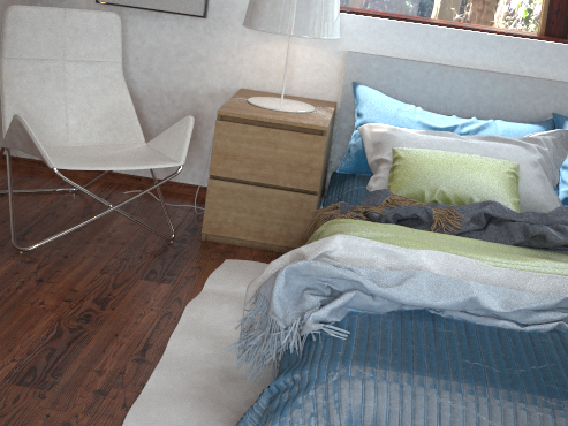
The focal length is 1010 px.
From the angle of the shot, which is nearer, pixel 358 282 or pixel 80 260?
pixel 358 282

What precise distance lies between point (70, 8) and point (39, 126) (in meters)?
0.51

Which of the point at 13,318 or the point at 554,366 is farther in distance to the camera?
the point at 13,318

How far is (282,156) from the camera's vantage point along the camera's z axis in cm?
385

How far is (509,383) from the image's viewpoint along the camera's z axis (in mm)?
2338

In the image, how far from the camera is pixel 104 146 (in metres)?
4.02

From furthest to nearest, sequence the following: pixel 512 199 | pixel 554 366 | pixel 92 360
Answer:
pixel 512 199 → pixel 92 360 → pixel 554 366

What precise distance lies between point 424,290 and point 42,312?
1197mm

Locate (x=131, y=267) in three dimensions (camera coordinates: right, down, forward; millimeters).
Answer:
(-528, 182, 3598)

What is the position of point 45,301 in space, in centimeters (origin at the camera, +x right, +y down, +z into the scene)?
(-74, 26, 321)

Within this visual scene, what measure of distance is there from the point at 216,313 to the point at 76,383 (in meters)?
0.63

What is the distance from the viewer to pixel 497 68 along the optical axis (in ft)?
14.1

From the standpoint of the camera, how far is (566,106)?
14.0 ft

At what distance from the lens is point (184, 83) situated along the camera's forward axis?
4.46 m

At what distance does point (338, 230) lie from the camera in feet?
9.85

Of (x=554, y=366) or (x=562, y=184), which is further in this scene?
(x=562, y=184)

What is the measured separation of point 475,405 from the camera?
225 cm

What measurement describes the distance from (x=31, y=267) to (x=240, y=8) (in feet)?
5.03

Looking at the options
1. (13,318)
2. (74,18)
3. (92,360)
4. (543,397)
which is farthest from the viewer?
(74,18)

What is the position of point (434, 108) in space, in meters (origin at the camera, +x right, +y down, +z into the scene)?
(0.65, -0.45, 4.34)

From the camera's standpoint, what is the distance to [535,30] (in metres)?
4.38

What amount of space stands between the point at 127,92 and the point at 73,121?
26 cm

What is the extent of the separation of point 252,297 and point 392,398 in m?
0.61
